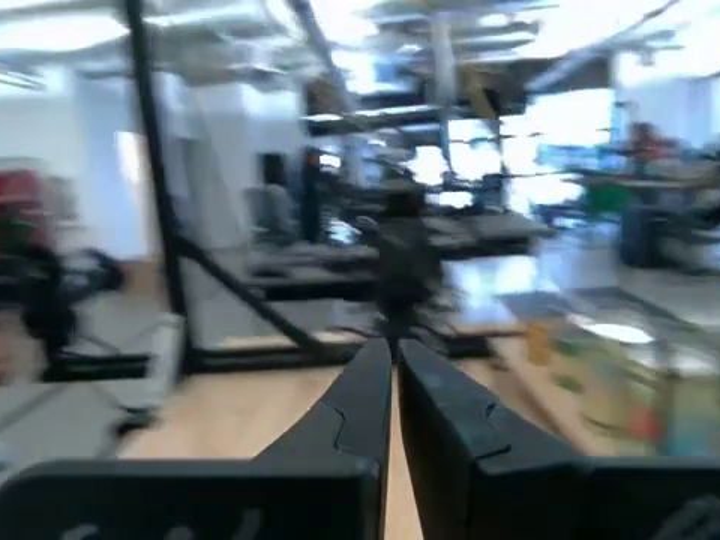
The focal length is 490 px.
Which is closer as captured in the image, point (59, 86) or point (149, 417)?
point (149, 417)

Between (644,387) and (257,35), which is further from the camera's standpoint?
(257,35)

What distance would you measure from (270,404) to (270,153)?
14.308 ft

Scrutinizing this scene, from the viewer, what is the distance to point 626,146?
15.178ft

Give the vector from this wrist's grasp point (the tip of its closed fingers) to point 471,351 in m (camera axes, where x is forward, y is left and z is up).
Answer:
(0.678, -0.172, -0.113)

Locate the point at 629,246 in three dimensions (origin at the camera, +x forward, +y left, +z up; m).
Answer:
(4.698, -2.594, 0.224)

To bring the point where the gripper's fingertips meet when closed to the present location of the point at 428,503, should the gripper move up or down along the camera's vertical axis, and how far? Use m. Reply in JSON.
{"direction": "down", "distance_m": 0.019}

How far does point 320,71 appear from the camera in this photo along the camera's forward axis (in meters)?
4.66

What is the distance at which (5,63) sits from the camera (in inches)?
149.82

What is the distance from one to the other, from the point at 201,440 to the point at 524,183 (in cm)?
491.0

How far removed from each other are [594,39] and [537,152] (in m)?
1.12

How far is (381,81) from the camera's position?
4.71 metres

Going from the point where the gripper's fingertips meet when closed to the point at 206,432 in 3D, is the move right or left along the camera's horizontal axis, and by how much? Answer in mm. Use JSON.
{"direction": "left", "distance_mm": 207}

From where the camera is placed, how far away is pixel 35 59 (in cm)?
387.2

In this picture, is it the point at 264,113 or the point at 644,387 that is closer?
the point at 644,387

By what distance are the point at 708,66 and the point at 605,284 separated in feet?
7.10

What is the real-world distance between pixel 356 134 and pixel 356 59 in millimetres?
711

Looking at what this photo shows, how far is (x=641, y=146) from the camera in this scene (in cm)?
457.5

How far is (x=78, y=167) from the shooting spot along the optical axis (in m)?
4.07

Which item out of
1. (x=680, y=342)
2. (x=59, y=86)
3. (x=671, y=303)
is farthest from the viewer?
(x=59, y=86)

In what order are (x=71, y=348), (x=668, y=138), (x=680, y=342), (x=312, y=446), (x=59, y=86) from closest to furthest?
(x=312, y=446)
(x=680, y=342)
(x=71, y=348)
(x=59, y=86)
(x=668, y=138)

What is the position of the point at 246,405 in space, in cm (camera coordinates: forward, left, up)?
(68.8, 16.2, -19.4)

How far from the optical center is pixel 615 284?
420.4 cm

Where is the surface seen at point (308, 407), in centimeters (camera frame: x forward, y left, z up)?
(66.8, 7.2, -18.9)

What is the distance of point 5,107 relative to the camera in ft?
12.63

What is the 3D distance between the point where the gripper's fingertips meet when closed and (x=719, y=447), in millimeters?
383

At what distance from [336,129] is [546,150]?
2.11 m
